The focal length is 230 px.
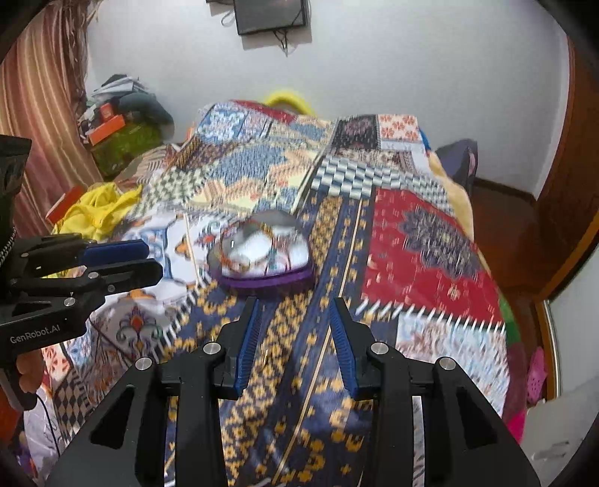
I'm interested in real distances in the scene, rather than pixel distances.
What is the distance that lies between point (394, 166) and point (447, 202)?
0.196 meters

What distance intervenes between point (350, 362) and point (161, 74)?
1.910 meters

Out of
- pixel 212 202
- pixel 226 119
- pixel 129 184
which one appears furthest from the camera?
pixel 129 184

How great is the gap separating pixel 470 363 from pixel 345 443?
11.4 centimetres

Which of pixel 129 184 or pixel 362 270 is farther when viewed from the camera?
pixel 129 184

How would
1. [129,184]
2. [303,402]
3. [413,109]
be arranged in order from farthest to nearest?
[413,109] > [129,184] > [303,402]

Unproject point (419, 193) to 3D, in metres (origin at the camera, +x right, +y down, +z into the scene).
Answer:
(0.198, -0.084, 0.314)

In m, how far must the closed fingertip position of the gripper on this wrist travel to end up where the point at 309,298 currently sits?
0.068

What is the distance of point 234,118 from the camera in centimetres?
58.3

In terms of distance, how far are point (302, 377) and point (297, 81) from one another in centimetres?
143.5

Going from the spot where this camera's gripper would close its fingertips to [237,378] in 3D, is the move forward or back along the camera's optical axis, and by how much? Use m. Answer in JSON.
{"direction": "back", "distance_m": 0.066}

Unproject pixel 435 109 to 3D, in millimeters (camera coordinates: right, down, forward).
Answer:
(855, -827, 997)

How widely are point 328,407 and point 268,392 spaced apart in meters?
0.044

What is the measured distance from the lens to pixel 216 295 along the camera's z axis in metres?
0.213

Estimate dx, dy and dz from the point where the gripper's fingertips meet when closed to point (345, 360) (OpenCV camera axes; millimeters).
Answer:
(20, 7, -48)

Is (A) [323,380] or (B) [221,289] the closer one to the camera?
(A) [323,380]

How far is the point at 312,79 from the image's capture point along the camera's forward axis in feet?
3.546

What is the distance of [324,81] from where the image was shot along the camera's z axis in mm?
1074

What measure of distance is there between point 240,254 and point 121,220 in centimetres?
32.9

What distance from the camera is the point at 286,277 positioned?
184 mm

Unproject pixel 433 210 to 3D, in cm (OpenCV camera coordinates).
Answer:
(19.5, -5.2, 27.3)

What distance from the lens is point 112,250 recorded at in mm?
124

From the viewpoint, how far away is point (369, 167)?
0.350 m

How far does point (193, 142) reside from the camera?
0.538 metres

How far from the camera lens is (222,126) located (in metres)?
0.579

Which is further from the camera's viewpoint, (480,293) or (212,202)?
(212,202)

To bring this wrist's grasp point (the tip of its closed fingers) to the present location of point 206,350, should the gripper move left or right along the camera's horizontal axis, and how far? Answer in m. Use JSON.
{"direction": "left", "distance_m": 0.031}
